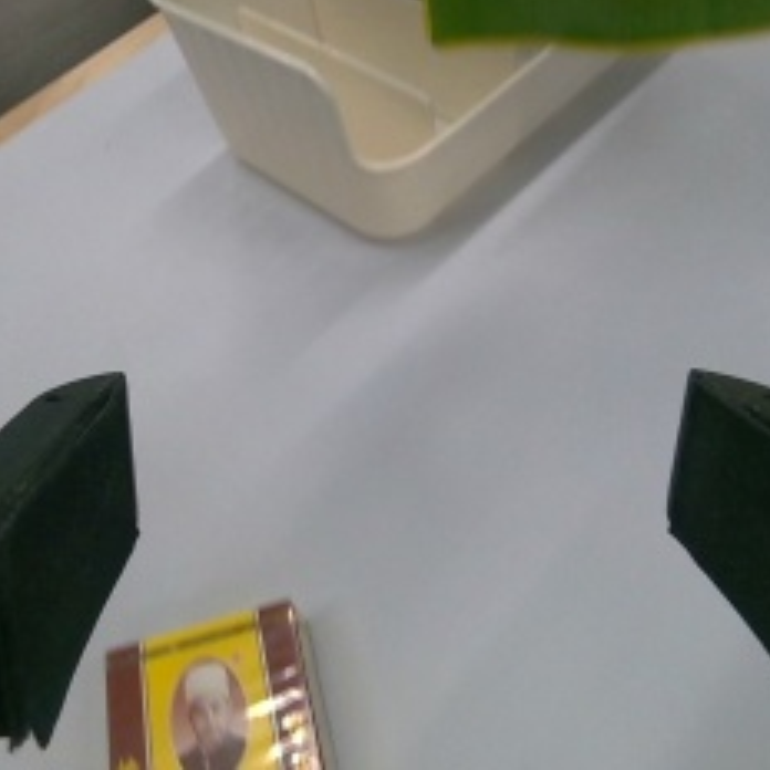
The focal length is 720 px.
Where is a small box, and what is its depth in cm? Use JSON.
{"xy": [210, 685], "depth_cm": 20.5}
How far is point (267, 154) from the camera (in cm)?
32.8
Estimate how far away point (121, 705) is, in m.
0.206
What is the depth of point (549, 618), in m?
0.220
